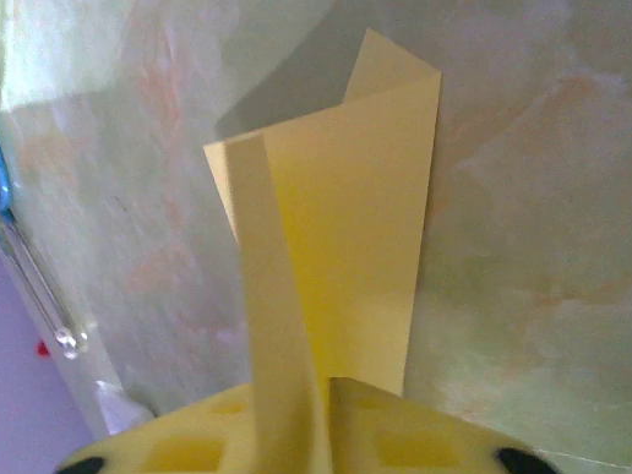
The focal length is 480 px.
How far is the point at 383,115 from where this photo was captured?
0.10 meters

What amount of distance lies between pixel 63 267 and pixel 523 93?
0.38 metres

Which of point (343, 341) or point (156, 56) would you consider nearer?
point (343, 341)

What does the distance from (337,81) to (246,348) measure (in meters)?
0.12

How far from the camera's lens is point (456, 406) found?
0.12m

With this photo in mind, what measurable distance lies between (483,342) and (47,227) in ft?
1.16

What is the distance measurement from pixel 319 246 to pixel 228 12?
0.07m

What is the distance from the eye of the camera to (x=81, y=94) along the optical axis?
0.691 ft

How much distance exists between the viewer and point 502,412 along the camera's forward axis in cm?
11.2

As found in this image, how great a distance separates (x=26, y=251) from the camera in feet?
1.44

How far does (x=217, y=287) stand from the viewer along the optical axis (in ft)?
0.62

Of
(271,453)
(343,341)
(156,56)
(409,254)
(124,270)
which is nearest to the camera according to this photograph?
(271,453)

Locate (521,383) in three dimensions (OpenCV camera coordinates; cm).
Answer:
(4.4, 3.1, 10.5)

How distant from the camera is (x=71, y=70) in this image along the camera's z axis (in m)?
0.21

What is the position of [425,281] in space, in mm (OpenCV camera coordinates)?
(25, 10, 112)

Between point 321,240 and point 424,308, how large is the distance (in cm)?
3.0

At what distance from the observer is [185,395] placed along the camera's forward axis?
27.2 cm

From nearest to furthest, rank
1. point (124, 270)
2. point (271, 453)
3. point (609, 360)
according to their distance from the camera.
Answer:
point (271, 453), point (609, 360), point (124, 270)

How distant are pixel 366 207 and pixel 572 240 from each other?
0.04 metres

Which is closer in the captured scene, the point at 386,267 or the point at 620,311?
the point at 620,311

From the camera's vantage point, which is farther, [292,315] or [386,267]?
[386,267]

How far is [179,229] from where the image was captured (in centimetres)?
19.3

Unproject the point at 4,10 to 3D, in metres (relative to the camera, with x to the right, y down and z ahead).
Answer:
(-0.166, -0.121, 0.238)
